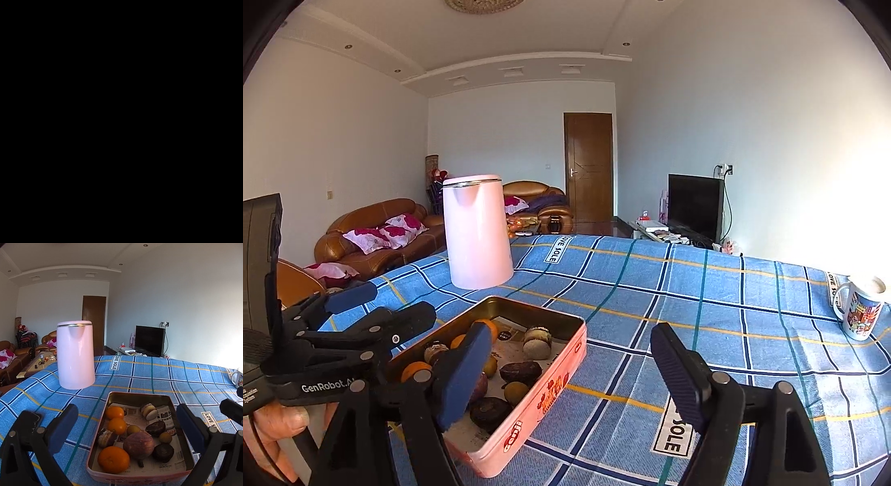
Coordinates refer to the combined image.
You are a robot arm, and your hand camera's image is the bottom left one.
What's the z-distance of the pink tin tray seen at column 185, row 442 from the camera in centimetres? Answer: About 14.5 cm.
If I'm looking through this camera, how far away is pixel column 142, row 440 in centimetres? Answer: About 14.4 cm.
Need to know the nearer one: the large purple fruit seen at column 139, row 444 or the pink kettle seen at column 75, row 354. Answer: The large purple fruit.
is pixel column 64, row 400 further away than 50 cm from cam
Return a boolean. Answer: False
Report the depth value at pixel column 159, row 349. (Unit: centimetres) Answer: About 171.9 cm.
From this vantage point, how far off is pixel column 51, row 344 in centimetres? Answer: About 290.9 cm.
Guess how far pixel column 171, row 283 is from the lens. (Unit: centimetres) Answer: About 145.8 cm.
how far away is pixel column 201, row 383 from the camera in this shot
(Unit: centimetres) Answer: About 41.9 cm.
